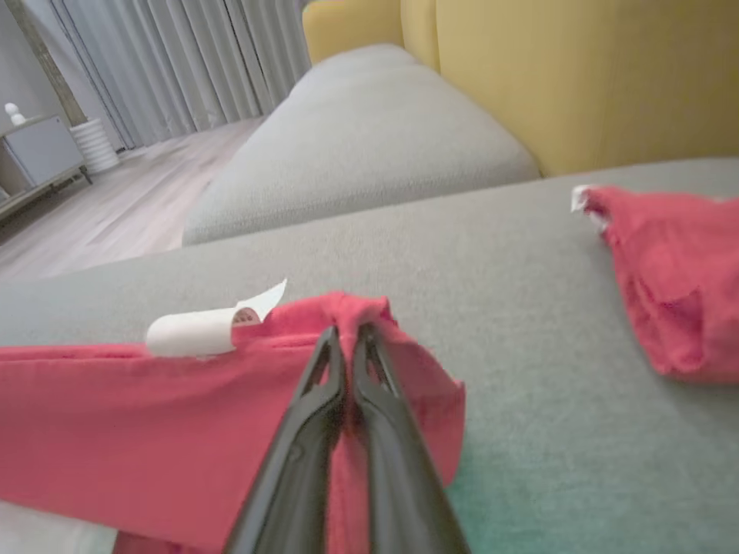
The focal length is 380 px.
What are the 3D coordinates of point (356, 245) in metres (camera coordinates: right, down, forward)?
(-0.011, -0.025, 0.311)

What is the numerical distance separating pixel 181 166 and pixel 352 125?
7.196 feet

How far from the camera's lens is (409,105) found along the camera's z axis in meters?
0.783

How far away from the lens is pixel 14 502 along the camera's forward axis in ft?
0.421

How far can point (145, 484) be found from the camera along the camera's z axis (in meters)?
0.117

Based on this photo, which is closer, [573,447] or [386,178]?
[573,447]

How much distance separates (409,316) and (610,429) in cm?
10.8

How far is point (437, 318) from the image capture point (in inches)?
8.53

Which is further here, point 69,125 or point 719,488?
point 69,125

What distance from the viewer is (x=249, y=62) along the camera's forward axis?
3.270 meters

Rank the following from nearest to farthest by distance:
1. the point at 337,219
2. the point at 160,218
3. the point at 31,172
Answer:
the point at 337,219
the point at 160,218
the point at 31,172

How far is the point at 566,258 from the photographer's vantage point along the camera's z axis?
24.5cm

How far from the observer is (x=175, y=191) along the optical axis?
2018mm

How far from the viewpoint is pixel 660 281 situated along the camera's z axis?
16.5 cm

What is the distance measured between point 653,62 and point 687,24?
4.0cm

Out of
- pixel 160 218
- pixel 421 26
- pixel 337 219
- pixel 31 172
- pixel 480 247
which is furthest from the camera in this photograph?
pixel 31 172

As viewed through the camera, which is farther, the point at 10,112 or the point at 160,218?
the point at 10,112

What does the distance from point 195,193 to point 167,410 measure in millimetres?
2032

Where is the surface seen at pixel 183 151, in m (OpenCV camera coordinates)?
(-1.419, -0.961, 2.878)

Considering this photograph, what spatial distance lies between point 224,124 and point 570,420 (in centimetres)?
393.4

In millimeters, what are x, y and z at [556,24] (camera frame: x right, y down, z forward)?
(229, -311, 496)

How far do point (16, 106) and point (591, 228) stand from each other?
338.0 centimetres

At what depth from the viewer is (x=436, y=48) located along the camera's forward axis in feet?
4.605
